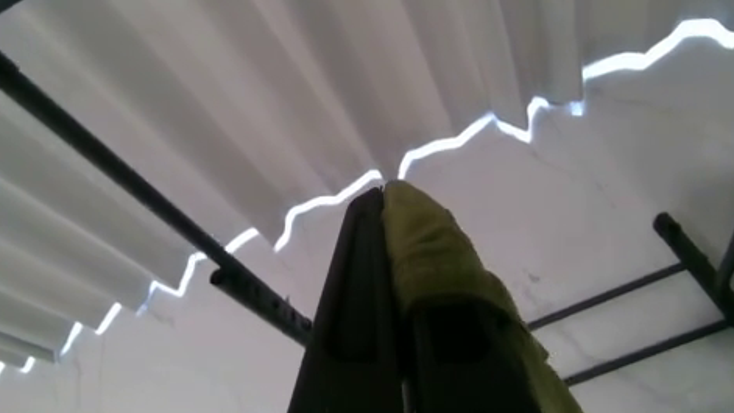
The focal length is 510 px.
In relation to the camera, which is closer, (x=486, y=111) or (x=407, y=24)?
(x=407, y=24)

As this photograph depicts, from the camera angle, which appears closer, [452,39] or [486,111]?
[452,39]

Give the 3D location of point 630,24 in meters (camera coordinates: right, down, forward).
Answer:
(0.720, -0.500, 1.420)

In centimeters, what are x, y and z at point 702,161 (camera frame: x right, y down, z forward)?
(81.3, -10.9, 126.1)

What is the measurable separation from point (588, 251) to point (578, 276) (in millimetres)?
69

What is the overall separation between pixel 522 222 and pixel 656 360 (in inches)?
17.36

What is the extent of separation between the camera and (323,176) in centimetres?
157.7

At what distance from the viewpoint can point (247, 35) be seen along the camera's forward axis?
3.787 feet

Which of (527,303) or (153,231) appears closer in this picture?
(527,303)

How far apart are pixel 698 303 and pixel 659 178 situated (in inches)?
13.08

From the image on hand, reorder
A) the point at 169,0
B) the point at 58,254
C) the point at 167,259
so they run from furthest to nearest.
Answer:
the point at 167,259 → the point at 58,254 → the point at 169,0

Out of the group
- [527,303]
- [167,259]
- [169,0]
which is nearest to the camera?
[169,0]

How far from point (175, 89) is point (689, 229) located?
1250mm

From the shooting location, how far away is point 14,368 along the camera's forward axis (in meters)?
1.74

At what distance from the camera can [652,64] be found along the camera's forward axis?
1471 mm

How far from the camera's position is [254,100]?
4.263 ft

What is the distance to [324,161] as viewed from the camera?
1.53 meters

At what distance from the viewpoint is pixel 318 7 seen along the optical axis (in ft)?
3.78

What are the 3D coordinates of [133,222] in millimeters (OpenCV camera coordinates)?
(-694, 46, 1462)

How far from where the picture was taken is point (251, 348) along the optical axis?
4.704 ft

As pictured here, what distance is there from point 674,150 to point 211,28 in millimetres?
1164

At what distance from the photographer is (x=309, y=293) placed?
4.762 feet

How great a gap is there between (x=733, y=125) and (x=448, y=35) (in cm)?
73.6
